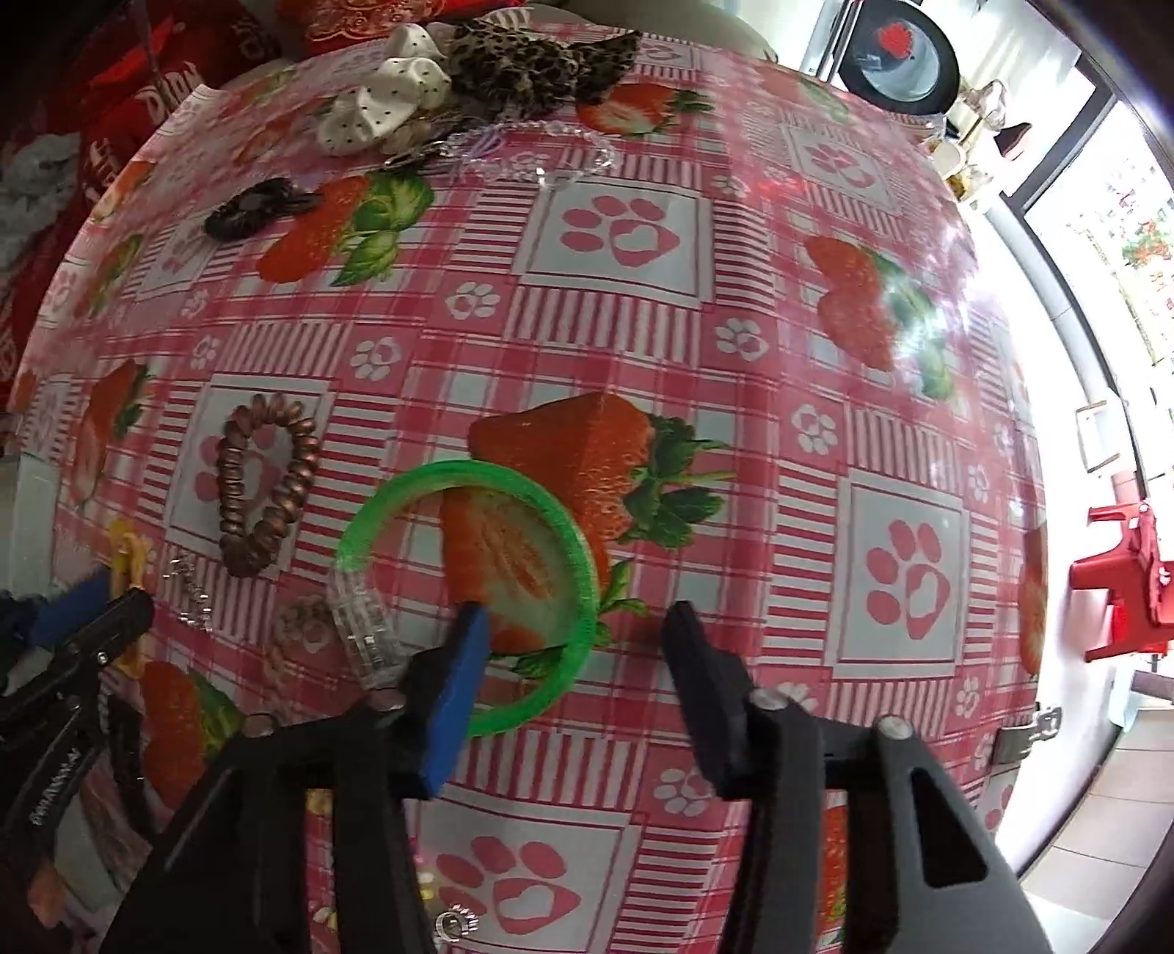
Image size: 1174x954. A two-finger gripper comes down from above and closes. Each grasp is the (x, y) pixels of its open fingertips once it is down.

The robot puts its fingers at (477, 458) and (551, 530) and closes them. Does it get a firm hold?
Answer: No

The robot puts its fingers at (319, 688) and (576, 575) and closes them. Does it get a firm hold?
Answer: No

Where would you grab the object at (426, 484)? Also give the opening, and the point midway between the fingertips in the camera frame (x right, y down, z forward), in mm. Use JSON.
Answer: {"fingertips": [[465, 531], [479, 434]], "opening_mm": 30, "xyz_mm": [-31, -6, 133]}

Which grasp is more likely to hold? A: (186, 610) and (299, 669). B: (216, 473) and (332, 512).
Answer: B

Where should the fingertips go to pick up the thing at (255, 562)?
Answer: [[247, 601], [299, 387]]

